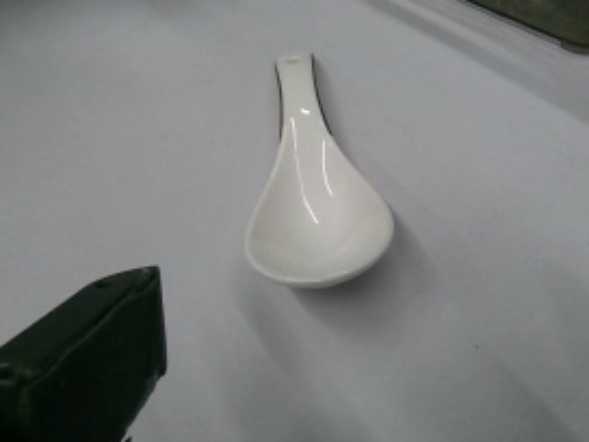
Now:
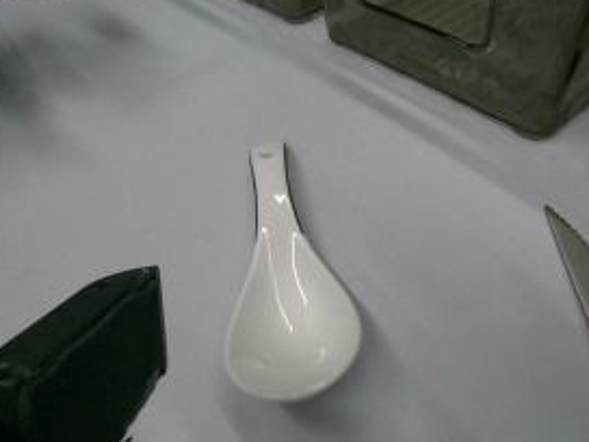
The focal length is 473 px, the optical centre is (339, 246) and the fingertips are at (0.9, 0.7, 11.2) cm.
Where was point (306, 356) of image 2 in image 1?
[331, 246]
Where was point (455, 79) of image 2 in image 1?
out of view
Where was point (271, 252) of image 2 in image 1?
[297, 149]
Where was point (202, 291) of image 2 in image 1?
[222, 192]
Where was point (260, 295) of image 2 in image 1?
[285, 190]
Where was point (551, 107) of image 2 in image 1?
out of view
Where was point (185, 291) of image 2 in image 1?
[203, 195]
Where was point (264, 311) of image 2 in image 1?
[288, 204]
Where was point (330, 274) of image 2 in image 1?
[360, 176]
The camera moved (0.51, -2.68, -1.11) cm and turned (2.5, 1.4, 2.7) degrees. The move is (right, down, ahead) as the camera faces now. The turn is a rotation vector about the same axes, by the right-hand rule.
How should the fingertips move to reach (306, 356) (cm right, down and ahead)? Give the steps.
In image 1: (331, 246)
Lens distortion: small
Without the rotation = (331, 246) rotated by (-2.5, -1.4, -2.7) degrees = (320, 267)
Parallax in y = 267 - 356 = -89 px
Pixels from centre = 267 - 246 = 21 px
Depth = (focal length × move down - pixels from centre × move ahead) / parallax = (473 × (-2.68) - 21 × (-1.11)) / (-89) = (-1267.64 - (-23.31)) / (-89) = -1244.33 / (-89) = 14.0 cm
Right of the camera = (x - centre x) × depth / focal length = (306 - 339) × 14.0 / 473 = -1.0 cm
Down from the camera = (y - centre y) × depth / focal length = (356 - 246) × 14.0 / 473 = 3.3 cm
From the fingertips = (right, down, depth) - fingertips = (-1.0, 3.3, 14.0) - (0.9, 0.7, 11.2) = (-1.9, 2.6, 2.8) cm
If I closed now, would that point be between the fingertips? no
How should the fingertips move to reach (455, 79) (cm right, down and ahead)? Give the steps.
In image 1: out of view, so can't triangulate
Depth by eye ≈ 21.8 cm
Right of the camera = (x - centre x) × depth / focal length = (455 - 339) × 21.8 / 473 = 5.3 cm
Down from the camera = (y - centre y) × depth / focal length = (79 - 246) × 21.8 / 473 = -7.7 cm
From the fingertips = (right, down, depth) - fingertips = (5.3, -7.7, 21.8) - (0.9, 0.7, 11.2) = (4.4, -8.4, 10.6) cm
If I closed now, would that point be between the fingertips? no
